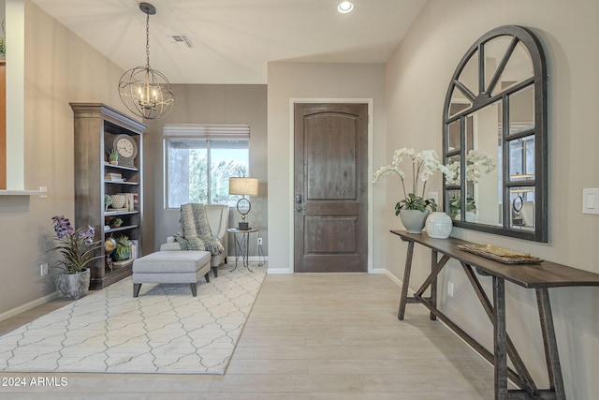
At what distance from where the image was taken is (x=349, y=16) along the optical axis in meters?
3.06

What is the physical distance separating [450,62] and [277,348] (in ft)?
8.68

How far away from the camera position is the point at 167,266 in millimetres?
3068

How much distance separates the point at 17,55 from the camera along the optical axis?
2770mm

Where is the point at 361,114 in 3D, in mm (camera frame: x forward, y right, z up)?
(4090, 885, 1211)

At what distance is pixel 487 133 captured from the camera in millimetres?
1905

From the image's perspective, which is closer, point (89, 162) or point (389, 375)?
point (389, 375)

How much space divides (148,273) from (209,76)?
124 inches

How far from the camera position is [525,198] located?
1.57m

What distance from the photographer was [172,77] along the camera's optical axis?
465cm

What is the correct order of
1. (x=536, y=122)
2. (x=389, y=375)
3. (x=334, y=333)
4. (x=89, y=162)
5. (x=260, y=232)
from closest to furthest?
(x=536, y=122), (x=389, y=375), (x=334, y=333), (x=89, y=162), (x=260, y=232)

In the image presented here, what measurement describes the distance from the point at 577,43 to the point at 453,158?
1091 mm

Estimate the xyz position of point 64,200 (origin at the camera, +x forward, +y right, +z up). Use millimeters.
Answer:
(3266, -2673, 0)

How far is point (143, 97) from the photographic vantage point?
9.72 ft

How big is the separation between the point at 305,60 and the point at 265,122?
129cm

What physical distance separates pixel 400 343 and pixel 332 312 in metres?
0.73

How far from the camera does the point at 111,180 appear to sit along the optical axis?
3.69 meters

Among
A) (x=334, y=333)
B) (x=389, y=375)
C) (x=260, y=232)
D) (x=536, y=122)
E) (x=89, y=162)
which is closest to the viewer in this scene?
(x=536, y=122)

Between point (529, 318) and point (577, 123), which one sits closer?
point (577, 123)

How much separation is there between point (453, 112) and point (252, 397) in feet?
8.00

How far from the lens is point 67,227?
2.99 meters

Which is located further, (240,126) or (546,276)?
(240,126)

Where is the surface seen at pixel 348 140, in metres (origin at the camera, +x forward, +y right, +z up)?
(4.08, 0.70, 0.84)
